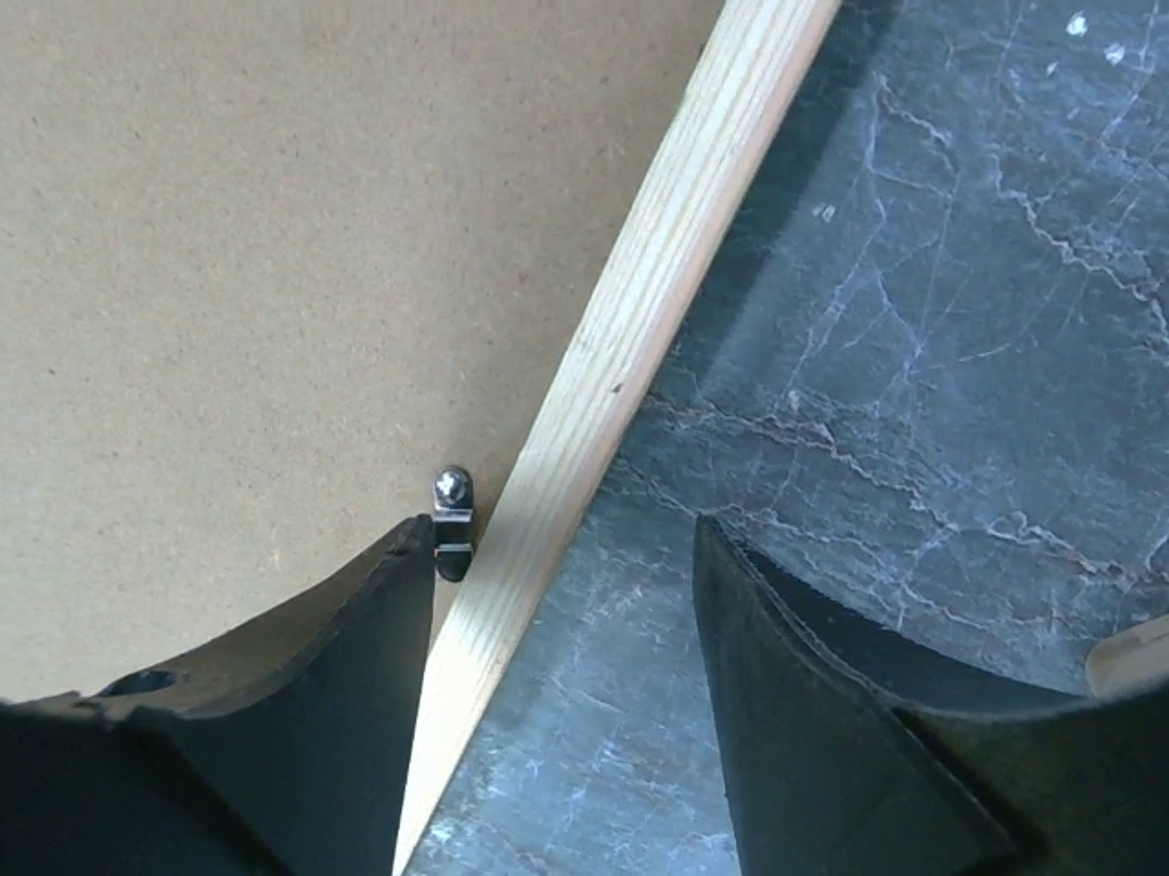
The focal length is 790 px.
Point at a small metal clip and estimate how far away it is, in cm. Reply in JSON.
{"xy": [452, 482], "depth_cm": 15.8}
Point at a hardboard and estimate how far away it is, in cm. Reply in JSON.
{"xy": [205, 232], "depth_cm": 15.4}
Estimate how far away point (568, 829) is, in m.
0.187
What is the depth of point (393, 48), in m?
0.137
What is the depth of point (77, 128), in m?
0.155
